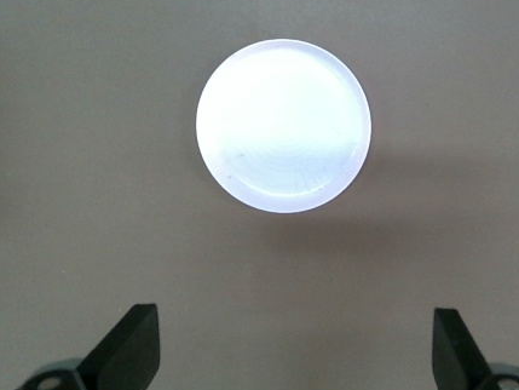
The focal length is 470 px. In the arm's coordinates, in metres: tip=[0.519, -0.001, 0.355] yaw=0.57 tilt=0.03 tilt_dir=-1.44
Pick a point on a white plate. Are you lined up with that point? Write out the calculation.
White plate: pixel (283, 115)
Going straight down, the gripper lands at: (322, 156)
Offset right in the image ≈ -0.040 m
Offset up in the image ≈ 0.046 m
Image right, in the arm's axes = (cos(yaw), sin(yaw)) = (cos(0.57), sin(0.57)) = (0.842, 0.540)
Image up, in the arm's axes = (-sin(yaw), cos(yaw)) = (-0.540, 0.842)
Move = offset right × image right + offset up × image up = -0.040 × (0.842, 0.540) + 0.046 × (-0.540, 0.842) = (-0.059, 0.017) m
New position = tip + move = (0.519, -0.001) + (-0.059, 0.017) = (0.460, 0.016) m
Distance to move = √((-0.059)² + 0.017²) = 0.061 m
Lined up (within 0.02 m)? 0.061 ≥ 0.02, so no
